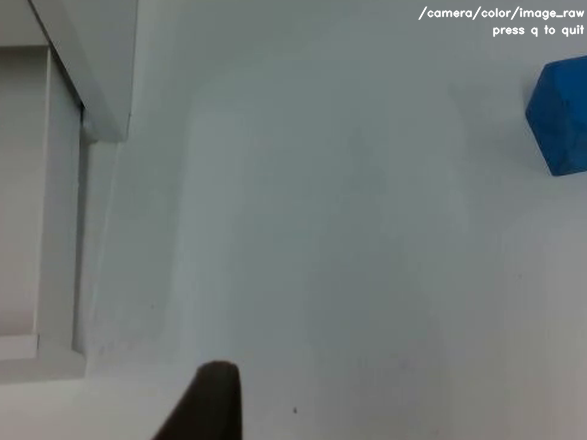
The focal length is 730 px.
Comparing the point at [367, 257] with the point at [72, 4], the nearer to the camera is the point at [72, 4].
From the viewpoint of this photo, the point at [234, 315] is 16in away.
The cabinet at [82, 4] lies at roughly 15in from the camera.
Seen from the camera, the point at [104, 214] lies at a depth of 18in.
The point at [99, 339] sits 16in from the camera.
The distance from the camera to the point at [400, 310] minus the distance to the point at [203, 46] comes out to -3in.
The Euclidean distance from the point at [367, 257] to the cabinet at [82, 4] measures 8in.
